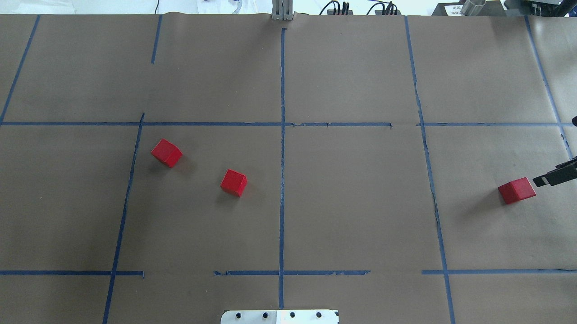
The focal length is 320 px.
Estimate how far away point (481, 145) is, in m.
0.882
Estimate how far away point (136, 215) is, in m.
0.799
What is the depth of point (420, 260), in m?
0.767
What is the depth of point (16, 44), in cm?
98.1
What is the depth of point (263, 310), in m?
0.712
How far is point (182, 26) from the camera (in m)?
1.018
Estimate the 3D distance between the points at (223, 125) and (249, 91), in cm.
13.2
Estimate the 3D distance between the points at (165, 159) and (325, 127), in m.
0.440
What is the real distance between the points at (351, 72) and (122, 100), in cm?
68.9
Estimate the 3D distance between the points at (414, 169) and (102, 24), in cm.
106.6
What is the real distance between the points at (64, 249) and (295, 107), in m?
0.691
